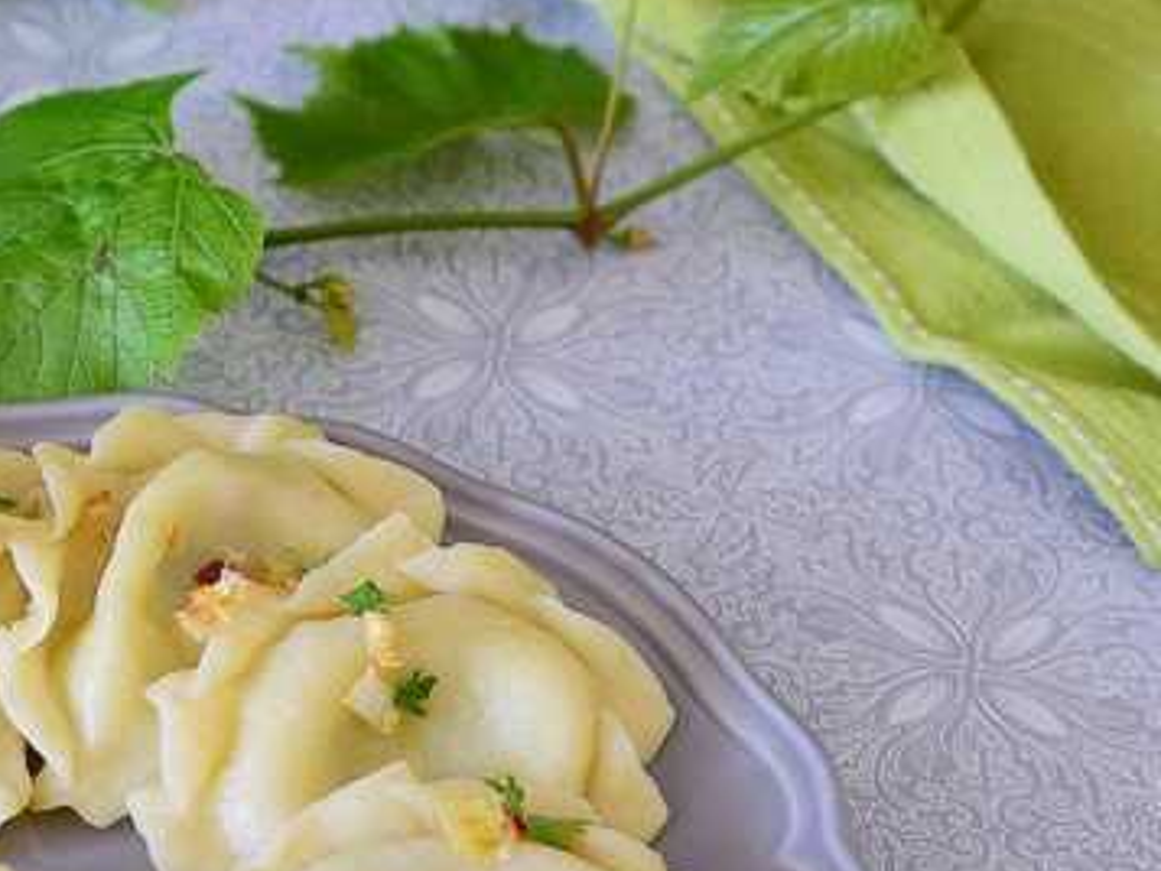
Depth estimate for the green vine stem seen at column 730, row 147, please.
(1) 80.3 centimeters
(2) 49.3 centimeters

1

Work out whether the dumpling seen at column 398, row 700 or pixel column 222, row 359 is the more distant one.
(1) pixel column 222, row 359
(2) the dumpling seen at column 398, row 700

1

